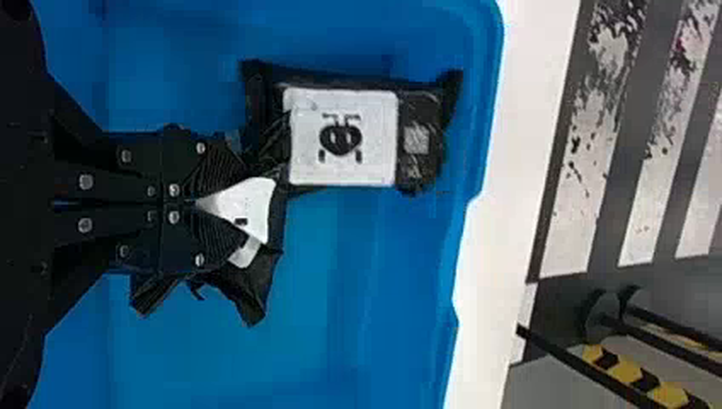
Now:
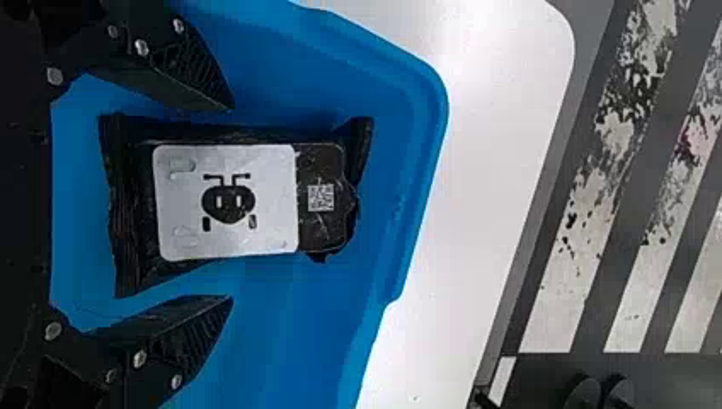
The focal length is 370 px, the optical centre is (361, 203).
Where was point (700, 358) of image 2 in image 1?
[708, 259]
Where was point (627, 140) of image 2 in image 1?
[622, 56]
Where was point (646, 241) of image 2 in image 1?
[649, 154]
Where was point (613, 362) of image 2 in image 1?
[628, 274]
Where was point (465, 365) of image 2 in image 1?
[518, 267]
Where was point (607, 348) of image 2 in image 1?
[621, 262]
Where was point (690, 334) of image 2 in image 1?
[698, 238]
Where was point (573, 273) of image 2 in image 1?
[582, 196]
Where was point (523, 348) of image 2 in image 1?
[543, 273]
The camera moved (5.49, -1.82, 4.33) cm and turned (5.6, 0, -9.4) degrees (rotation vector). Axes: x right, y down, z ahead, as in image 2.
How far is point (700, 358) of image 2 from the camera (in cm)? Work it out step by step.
Match in image 1: (708, 259)
Lens distortion: small
Corrected for the turn = (708, 259) rotated by (-5.6, 0, 9.4) degrees = (700, 355)
Parallax in y = 355 − 358 = -3 px, too small to triangulate
Estimated depth ≈ 266.3 cm
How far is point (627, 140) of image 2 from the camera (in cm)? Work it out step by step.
Match in image 1: (622, 56)
Lens distortion: small
Corrected for the turn = (622, 56) rotated by (-5.6, 0, 9.4) degrees = (632, 139)
Parallax in x = 632 − 627 = 5 px, too small to triangulate
Estimated depth ≈ 169.8 cm
